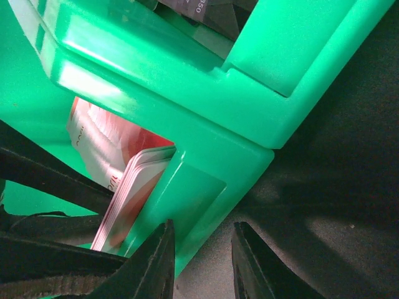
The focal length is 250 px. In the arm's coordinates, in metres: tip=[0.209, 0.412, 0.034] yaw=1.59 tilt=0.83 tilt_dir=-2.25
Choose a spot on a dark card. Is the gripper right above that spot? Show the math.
Dark card: pixel (209, 9)
Spot straight below the gripper: (204, 234)
Offset right in the image ≈ -0.006 m, ignoring height (the point only appears right of the landing spot because of the viewpoint)
Offset up in the image ≈ 0.100 m
Image right, in the arm's axes = (cos(yaw), sin(yaw)) = (cos(1.59), sin(1.59)) = (-0.019, 1.000)
Image up, in the arm's axes = (-sin(yaw), cos(yaw)) = (-1.000, -0.019)
Move = offset right × image right + offset up × image up = -0.006 × (-0.019, 1.000) + 0.100 × (-1.000, -0.019) = (-0.100, -0.008) m
Target = tip + move = (0.209, 0.412) + (-0.100, -0.008) = (0.109, 0.404) m
Length of the move = √((-0.100)² + (-0.008)²) = 0.100 m
Lined up (within 0.02 m)? 0.100 ≥ 0.02, so no
